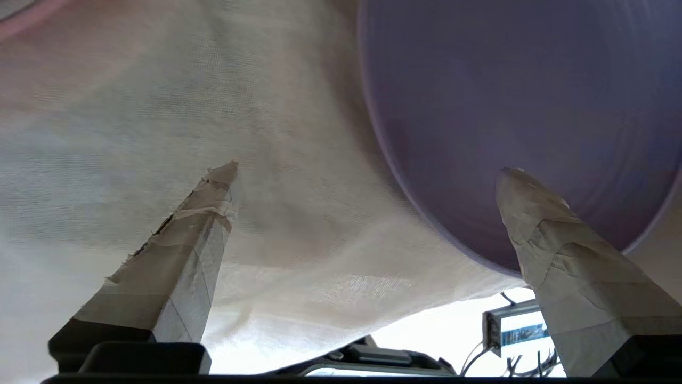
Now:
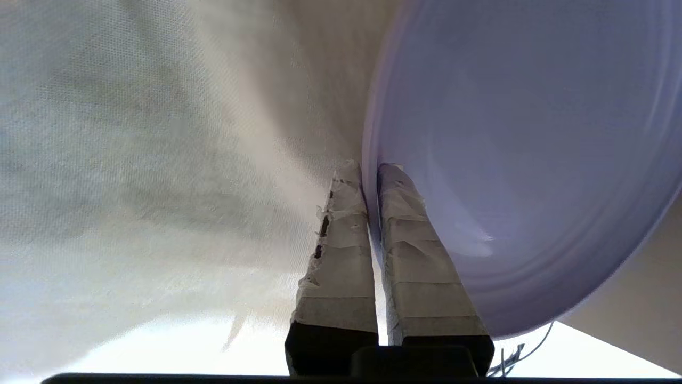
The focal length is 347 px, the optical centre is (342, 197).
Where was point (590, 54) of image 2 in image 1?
[636, 67]
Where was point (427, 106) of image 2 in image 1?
[485, 124]
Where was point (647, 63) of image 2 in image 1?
out of view
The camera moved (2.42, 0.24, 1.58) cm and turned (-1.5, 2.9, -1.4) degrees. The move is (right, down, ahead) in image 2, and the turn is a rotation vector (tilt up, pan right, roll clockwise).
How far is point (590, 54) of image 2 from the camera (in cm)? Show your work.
Match in image 1: (636, 67)
Lens distortion: small
Corrected for the turn = (636, 67) rotated by (1.5, -2.9, 1.4) degrees = (613, 69)
Shift in x = 613 − 590 = 23 px
Pixels from centre = 613 − 342 = 271 px
Depth = (focal length × move right − pixels from centre × move ahead) / shift = (347 × 2.42 − 271 × 1.58) / 23 = (839.74 − 428.18) / 23 = 411.56 / 23 = 17.9 cm
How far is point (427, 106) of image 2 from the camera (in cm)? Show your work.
Match in image 1: (485, 124)
Lens distortion: small
Corrected for the turn = (485, 124) rotated by (1.5, -2.9, 1.4) degrees = (467, 119)
Shift in x = 467 − 427 = 40 px
Pixels from centre = 467 − 342 = 125 px
Depth = (focal length × move right − pixels from centre × move ahead) / shift = (347 × 2.42 − 125 × 1.58) / 40 = (839.74 − 197.5) / 40 = 642.24 / 40 = 16.1 cm
